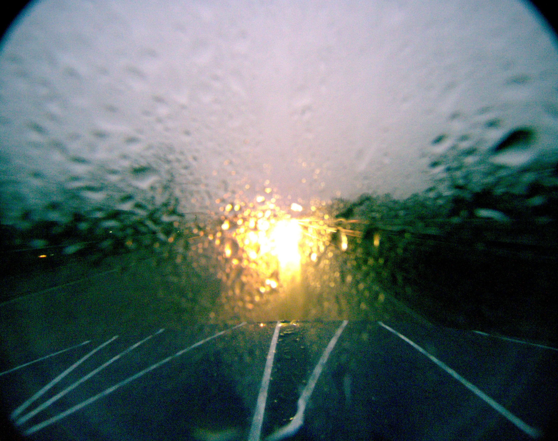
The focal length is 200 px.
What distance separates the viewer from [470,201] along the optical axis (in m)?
22.6

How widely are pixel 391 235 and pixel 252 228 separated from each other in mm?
23811

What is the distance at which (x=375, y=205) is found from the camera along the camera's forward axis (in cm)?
6201

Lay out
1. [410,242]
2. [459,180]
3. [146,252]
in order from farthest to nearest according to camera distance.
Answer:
[459,180]
[146,252]
[410,242]

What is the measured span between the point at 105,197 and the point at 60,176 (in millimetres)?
3574

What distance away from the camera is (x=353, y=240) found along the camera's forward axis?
449 inches

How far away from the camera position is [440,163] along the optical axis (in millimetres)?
24856

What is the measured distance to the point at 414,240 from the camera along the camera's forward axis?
6019 millimetres

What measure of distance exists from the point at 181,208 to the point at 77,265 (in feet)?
53.7

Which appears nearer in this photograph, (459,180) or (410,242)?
(410,242)

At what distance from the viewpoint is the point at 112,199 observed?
16875 millimetres

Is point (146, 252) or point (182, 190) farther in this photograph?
point (182, 190)

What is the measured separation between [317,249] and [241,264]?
187 inches

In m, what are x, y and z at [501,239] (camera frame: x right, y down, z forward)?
(3.92, 0.30, 3.46)

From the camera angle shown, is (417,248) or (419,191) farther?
(419,191)

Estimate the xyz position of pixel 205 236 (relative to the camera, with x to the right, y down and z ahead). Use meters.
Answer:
(-8.18, 1.56, 21.33)

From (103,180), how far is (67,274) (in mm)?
12602

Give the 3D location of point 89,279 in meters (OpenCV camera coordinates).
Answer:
(-6.01, 1.80, 6.18)

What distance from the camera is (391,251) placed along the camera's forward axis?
7376mm

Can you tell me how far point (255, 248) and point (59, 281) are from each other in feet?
25.7

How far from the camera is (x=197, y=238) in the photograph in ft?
65.8

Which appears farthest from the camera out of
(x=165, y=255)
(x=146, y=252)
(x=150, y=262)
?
(x=146, y=252)

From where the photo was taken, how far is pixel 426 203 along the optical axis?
2379 inches
